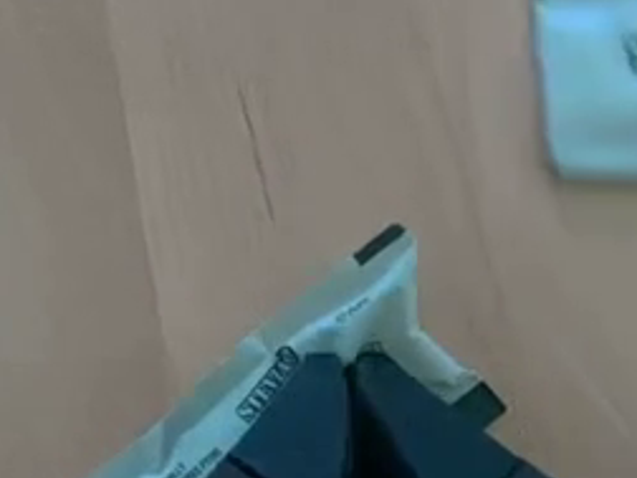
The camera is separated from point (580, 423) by 3.8 in.
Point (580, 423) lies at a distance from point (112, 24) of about 3.0 in.
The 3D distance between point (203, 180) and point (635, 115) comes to 2.1 in.
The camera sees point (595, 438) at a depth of 3.7 in.
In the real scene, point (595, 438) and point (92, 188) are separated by 2.6 in, point to point.
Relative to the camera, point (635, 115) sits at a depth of 4.2 in.
